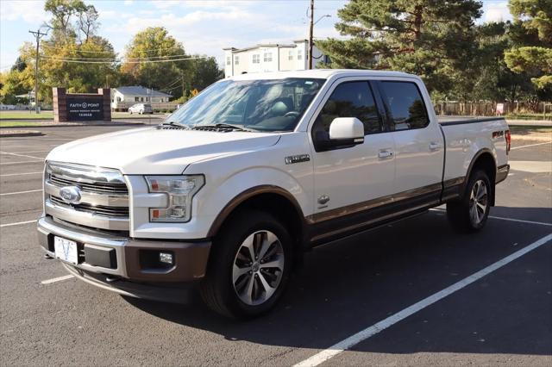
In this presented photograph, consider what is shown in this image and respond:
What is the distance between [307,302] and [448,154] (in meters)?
2.77

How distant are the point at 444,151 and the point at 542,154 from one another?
14206 millimetres

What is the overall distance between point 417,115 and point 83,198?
3753mm

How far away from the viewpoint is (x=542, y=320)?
13.8 ft

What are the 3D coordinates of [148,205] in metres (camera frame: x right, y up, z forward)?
(-0.86, -0.15, 3.58)

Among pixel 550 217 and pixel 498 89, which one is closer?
pixel 550 217

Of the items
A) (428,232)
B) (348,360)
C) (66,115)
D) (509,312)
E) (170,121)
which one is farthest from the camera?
(66,115)

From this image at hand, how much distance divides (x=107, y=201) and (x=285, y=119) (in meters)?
1.70

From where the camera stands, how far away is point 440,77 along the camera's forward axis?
2945cm

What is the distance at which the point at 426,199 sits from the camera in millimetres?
5910

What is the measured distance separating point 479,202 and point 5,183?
31.2 feet

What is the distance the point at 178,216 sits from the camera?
361cm

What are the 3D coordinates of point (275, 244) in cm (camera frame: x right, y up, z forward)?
(0, -49, 424)

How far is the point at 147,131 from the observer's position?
484 centimetres

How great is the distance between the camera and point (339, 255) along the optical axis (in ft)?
19.9

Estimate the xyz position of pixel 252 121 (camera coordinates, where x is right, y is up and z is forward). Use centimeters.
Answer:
(-21, 56, 473)

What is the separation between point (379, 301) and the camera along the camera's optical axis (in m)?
4.61

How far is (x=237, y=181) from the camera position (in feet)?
12.6

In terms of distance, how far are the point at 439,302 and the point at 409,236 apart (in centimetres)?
239

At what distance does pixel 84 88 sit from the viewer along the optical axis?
7831 centimetres

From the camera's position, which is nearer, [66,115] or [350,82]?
[350,82]

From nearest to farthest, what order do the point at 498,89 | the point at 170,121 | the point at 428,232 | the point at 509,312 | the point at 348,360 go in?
1. the point at 348,360
2. the point at 509,312
3. the point at 170,121
4. the point at 428,232
5. the point at 498,89

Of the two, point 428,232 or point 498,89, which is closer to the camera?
point 428,232
